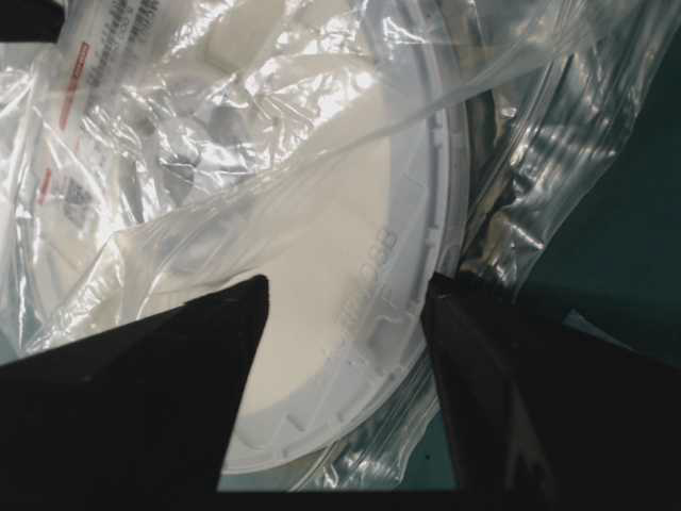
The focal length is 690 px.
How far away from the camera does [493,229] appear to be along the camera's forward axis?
0.147 meters

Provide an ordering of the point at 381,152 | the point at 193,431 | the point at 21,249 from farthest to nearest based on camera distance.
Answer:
the point at 21,249
the point at 381,152
the point at 193,431

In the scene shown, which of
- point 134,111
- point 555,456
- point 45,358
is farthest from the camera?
point 134,111

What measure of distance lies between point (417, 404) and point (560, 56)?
81mm

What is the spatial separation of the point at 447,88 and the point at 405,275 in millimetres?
42

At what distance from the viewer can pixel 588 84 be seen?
132mm

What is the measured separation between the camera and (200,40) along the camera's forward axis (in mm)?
188

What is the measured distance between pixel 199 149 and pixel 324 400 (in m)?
0.076

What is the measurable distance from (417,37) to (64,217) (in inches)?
5.55

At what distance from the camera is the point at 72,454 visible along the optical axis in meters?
0.080

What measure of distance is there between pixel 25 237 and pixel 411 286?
0.523ft

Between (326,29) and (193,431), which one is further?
(326,29)

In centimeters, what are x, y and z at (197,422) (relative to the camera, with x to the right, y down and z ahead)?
(-2.4, 2.7, 12.1)

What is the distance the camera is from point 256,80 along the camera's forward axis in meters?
0.177

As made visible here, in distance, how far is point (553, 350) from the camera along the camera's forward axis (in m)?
0.095

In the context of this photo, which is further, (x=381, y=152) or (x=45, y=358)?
(x=381, y=152)

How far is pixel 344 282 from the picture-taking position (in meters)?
0.167

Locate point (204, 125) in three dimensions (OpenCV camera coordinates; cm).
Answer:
(-3.6, -3.8, 18.9)

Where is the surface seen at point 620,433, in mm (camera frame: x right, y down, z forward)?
(31, 19, 76)

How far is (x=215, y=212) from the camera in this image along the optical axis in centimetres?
18.9

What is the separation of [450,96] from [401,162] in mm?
18

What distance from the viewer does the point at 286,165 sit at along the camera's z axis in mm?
174

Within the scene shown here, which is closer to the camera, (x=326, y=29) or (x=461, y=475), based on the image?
(x=461, y=475)
